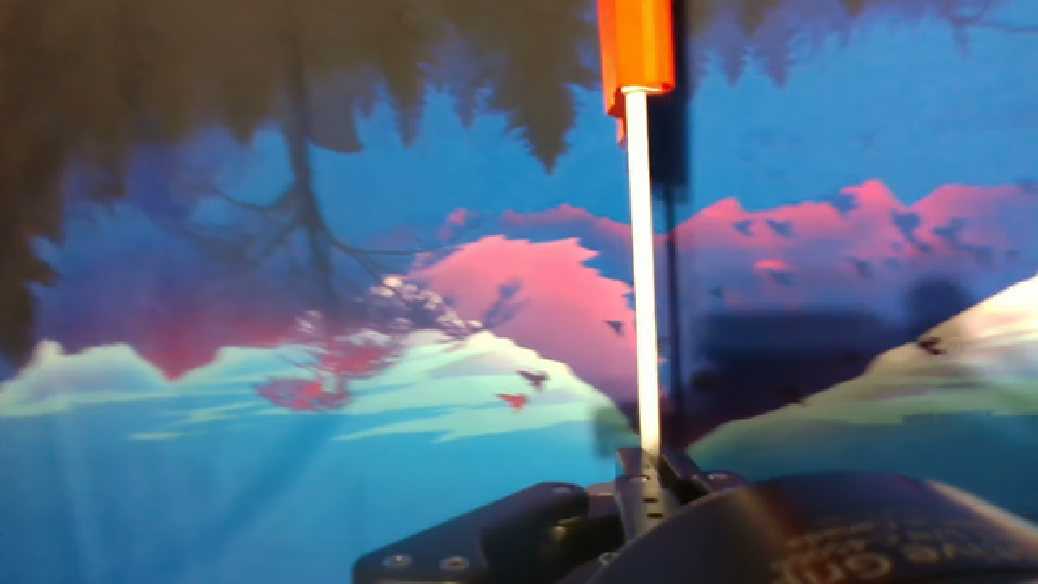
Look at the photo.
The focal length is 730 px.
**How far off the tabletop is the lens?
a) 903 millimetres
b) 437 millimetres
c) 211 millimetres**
b)

